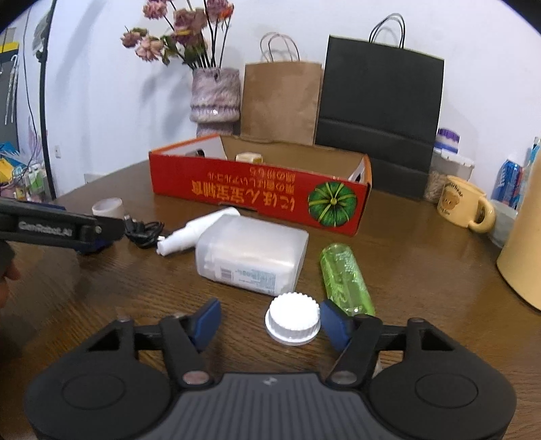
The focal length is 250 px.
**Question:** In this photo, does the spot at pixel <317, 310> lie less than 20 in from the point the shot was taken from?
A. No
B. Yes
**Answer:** B. Yes

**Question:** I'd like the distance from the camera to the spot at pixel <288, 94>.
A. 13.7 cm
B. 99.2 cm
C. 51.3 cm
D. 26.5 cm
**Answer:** C. 51.3 cm

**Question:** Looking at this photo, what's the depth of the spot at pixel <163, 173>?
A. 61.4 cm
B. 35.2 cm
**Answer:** B. 35.2 cm

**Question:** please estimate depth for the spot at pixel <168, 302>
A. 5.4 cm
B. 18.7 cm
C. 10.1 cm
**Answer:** B. 18.7 cm

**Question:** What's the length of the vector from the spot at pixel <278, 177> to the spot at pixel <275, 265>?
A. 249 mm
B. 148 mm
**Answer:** B. 148 mm

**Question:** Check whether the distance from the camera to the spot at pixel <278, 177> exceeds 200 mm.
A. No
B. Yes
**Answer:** B. Yes

